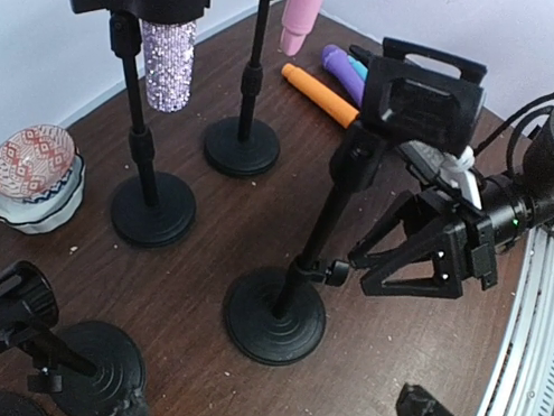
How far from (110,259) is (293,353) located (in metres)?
0.24

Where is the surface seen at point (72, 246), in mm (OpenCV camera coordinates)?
(-253, 46, 418)

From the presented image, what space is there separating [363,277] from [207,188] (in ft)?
0.92

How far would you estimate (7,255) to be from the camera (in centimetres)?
39.3

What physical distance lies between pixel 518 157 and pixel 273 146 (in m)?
0.52

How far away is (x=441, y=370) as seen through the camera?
1.328ft

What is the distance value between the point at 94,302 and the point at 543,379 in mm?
604

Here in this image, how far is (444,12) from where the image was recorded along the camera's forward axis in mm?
705

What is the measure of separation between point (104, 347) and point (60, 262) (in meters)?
0.13

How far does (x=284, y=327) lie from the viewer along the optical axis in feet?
1.29

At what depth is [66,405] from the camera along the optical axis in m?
0.30

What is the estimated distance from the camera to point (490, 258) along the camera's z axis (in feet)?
0.79

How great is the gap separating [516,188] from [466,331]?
258mm

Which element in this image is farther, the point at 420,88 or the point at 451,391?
the point at 451,391

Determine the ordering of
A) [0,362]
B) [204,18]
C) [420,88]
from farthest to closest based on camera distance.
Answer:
[204,18] → [0,362] → [420,88]

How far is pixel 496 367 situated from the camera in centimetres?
41.5

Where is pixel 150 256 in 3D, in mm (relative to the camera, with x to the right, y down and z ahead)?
(-151, 57, 430)

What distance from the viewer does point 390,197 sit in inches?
21.15

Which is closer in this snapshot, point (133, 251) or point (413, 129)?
point (413, 129)

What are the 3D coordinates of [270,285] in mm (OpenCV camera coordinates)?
(-7, 87, 419)

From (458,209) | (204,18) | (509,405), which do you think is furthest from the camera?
(204,18)

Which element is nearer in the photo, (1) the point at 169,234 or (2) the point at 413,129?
(2) the point at 413,129

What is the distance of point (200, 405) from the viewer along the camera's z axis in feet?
1.14
